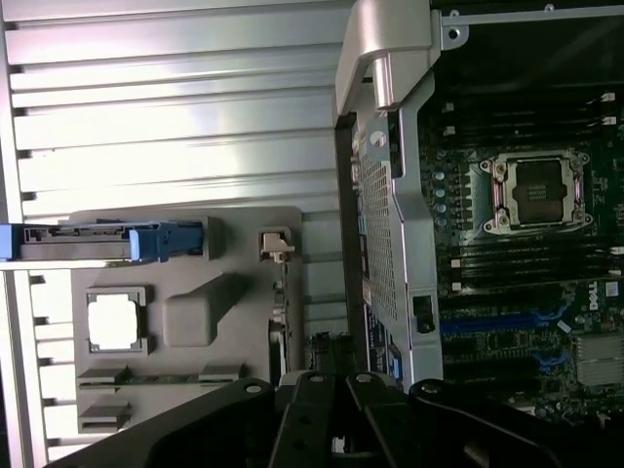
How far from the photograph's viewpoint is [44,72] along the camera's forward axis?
1.174 ft

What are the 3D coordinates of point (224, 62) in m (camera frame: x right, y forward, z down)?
(-0.081, 0.356, -0.164)

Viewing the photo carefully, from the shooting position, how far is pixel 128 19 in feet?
1.165

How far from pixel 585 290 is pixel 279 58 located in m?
0.355

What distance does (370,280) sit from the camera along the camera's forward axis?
0.307 m

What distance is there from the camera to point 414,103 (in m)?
0.210

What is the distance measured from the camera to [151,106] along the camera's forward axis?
358 millimetres

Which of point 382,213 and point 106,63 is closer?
point 382,213

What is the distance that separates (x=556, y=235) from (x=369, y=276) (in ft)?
0.595

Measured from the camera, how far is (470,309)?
1.133ft

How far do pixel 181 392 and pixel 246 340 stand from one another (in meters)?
0.078

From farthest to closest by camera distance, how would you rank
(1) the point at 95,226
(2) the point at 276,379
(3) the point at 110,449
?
(2) the point at 276,379, (1) the point at 95,226, (3) the point at 110,449

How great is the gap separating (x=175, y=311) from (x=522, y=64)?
298 mm

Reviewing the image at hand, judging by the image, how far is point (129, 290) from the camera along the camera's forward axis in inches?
13.55

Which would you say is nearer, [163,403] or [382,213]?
[382,213]

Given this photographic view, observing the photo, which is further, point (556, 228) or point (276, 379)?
point (556, 228)

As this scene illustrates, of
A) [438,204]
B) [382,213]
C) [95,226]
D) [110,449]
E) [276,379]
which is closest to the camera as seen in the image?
[110,449]

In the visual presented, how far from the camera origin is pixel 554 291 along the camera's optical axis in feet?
1.141

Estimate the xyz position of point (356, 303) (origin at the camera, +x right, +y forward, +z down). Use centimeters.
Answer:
(4.1, 34.9, 5.9)

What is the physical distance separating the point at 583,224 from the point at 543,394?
160 millimetres

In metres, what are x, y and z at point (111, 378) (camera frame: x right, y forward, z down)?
(-0.175, 0.334, 0.123)

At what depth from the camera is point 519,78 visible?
0.318 m
